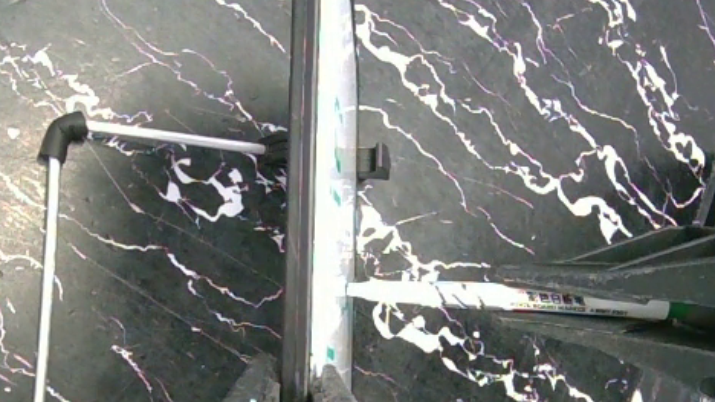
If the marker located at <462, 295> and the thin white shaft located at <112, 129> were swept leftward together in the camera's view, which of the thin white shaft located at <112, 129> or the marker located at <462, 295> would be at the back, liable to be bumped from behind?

The marker

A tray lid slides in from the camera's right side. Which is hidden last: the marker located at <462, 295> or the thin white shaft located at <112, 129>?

The thin white shaft

